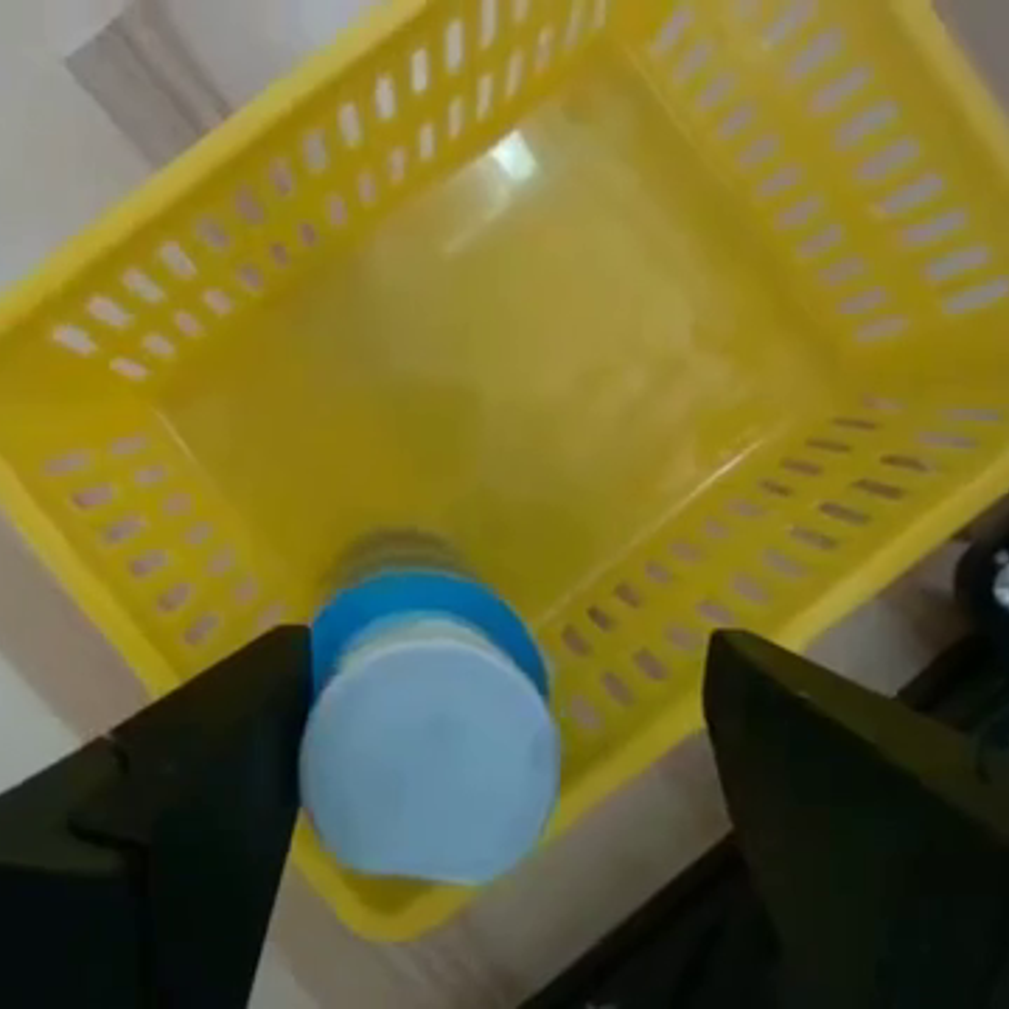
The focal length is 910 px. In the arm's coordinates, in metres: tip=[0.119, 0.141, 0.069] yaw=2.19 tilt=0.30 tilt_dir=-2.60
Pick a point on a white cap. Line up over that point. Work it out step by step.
White cap: at (427, 755)
Going straight down, the gripper lands at: (513, 662)
Offset right in the image ≈ -0.011 m
Offset up in the image ≈ -0.005 m
Image right, in the arm's axes = (cos(yaw), sin(yaw)) = (cos(2.19), sin(2.19)) = (-0.580, 0.814)
Image up, in the arm's axes = (-sin(yaw), cos(yaw)) = (-0.814, -0.580)
Move = offset right × image right + offset up × image up = -0.011 × (-0.580, 0.814) + (-0.005) × (-0.814, -0.580) = (0.010, -0.006) m
New position = tip + move = (0.119, 0.141) + (0.010, -0.006) = (0.129, 0.135) m
Length of the move = √(0.010² + (-0.006)²) = 0.012 m
Lined up already (within 0.02 m)? 0.012 < 0.02, so yes
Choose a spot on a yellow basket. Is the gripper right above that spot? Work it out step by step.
Yellow basket: at (542, 365)
Going straight down, the gripper lands at: (513, 662)
Offset right in the image ≈ 0.015 m
Offset up in the image ≈ 0.043 m
Image right, in the arm's axes = (cos(yaw), sin(yaw)) = (cos(2.19), sin(2.19)) = (-0.580, 0.814)
Image up, in the arm's axes = (-sin(yaw), cos(yaw)) = (-0.814, -0.580)
Move = offset right × image right + offset up × image up = 0.015 × (-0.580, 0.814) + 0.043 × (-0.814, -0.580) = (-0.044, -0.013) m
New position = tip + move = (0.119, 0.141) + (-0.044, -0.013) = (0.075, 0.128) m
Length of the move = √((-0.044)² + (-0.013)²) = 0.046 m
Lined up (within 0.02 m)? 0.046 ≥ 0.02, so no
